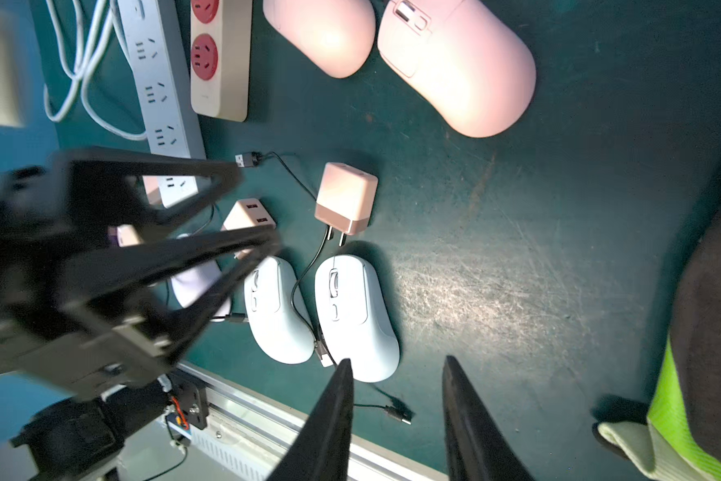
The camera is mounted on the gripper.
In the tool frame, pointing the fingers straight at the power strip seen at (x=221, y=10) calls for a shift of 16 centimetres to the left and 14 centimetres up.
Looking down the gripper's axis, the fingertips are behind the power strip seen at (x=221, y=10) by 23 centimetres.
